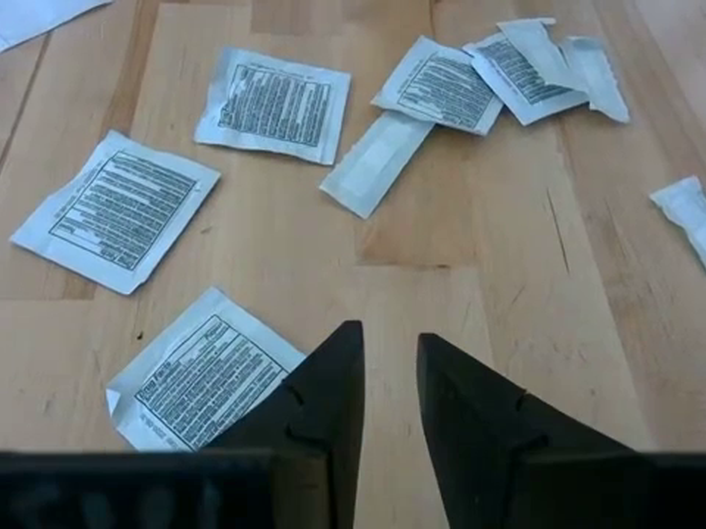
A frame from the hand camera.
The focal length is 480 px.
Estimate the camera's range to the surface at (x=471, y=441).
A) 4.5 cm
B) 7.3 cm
B
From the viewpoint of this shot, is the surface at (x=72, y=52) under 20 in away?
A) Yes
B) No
A
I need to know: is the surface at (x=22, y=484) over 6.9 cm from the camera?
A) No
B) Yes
A
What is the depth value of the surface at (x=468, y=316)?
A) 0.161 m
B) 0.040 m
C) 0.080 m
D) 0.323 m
A
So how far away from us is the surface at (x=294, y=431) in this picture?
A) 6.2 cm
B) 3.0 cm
A
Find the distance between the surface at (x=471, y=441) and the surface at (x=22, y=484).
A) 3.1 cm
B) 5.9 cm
B
